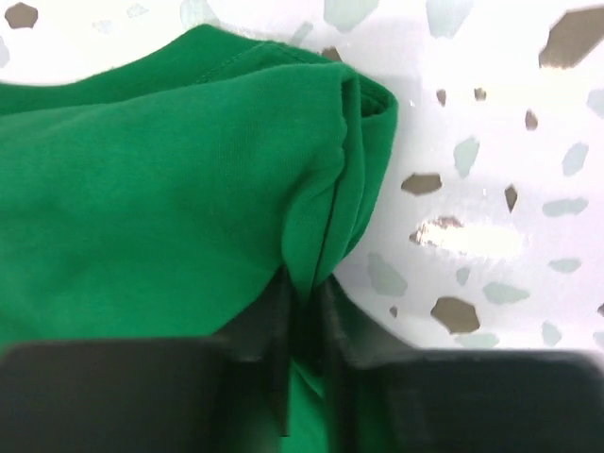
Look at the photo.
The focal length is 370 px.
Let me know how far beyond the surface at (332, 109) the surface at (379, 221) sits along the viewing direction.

30 millimetres

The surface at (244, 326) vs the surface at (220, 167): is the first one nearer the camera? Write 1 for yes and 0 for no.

1

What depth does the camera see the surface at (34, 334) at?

179 millimetres

